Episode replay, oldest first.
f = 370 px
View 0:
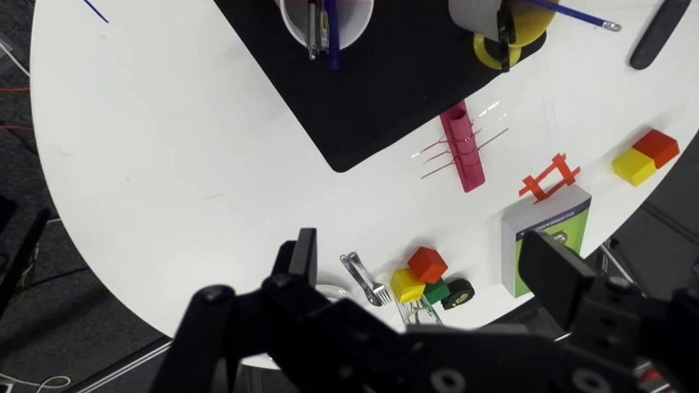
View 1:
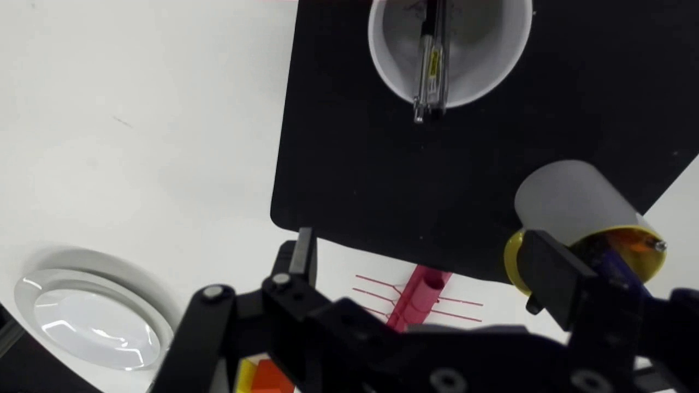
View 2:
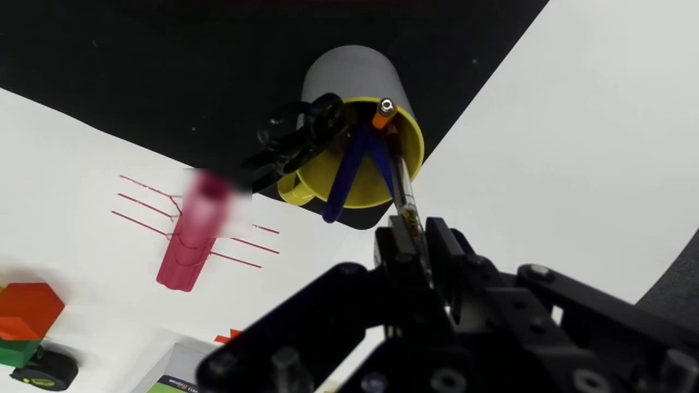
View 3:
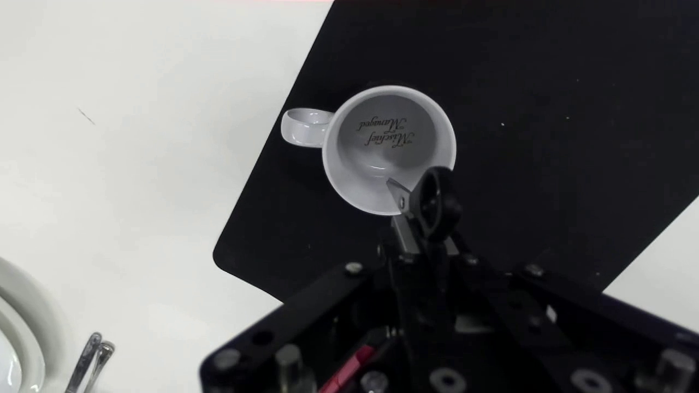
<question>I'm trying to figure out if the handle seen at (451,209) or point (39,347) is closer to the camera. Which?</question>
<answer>handle seen at (451,209)</answer>
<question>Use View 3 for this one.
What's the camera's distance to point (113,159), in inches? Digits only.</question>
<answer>14.6</answer>
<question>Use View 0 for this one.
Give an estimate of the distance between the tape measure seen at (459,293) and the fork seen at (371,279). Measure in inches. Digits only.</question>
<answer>9.0</answer>
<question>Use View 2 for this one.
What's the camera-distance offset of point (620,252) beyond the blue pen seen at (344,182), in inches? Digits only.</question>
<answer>7.6</answer>
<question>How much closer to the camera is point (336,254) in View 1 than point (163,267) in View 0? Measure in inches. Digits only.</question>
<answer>5.5</answer>
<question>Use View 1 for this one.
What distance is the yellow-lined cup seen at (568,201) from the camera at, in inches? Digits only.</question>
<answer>12.1</answer>
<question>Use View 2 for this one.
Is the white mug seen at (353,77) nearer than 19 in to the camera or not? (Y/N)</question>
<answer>Y</answer>
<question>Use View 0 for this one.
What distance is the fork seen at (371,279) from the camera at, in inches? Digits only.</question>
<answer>30.3</answer>
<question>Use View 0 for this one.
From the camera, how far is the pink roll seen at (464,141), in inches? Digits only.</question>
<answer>23.2</answer>
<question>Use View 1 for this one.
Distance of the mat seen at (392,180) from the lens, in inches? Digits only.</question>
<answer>15.1</answer>
